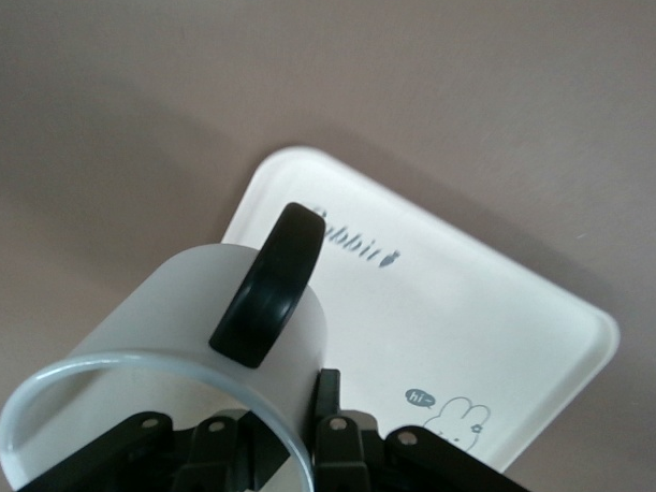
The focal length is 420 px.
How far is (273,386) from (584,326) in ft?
0.99

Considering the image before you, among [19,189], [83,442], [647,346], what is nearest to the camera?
[83,442]

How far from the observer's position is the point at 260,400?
10.5cm

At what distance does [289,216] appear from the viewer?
0.11m

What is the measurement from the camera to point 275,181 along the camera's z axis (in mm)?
277

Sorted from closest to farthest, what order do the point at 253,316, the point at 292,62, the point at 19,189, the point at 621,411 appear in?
the point at 253,316 < the point at 292,62 < the point at 19,189 < the point at 621,411

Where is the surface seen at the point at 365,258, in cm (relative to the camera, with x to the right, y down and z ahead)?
(2.7, 0.9, 30.1)

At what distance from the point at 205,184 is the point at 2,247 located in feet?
0.52

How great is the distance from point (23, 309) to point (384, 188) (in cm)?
28.8

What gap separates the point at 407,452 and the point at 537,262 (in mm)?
246

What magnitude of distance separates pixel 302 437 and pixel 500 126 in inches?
9.37

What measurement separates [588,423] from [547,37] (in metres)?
0.32

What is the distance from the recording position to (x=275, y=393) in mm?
111

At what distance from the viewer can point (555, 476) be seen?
1.245 ft

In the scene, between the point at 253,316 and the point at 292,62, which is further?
the point at 292,62

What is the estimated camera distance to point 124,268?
12.10 inches

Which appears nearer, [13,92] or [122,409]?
[122,409]

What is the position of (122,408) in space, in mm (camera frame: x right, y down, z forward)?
(-76, 60, 154)

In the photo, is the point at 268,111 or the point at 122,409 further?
the point at 268,111

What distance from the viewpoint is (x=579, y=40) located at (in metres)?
0.25

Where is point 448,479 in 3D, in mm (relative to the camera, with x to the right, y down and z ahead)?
(27, 53, 93)

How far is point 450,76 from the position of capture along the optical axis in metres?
0.26

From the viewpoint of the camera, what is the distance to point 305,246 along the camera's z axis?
0.340 feet
